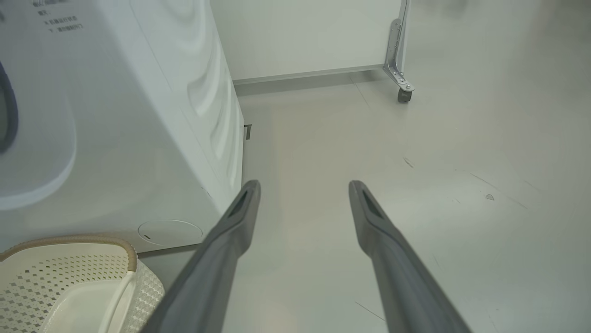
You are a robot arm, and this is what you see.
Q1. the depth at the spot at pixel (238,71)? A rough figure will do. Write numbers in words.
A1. eight hundred eighteen millimetres

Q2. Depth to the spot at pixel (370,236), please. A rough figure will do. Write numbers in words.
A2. eighty millimetres

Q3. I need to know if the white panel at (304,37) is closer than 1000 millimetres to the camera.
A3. yes

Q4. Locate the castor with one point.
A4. (405,95)

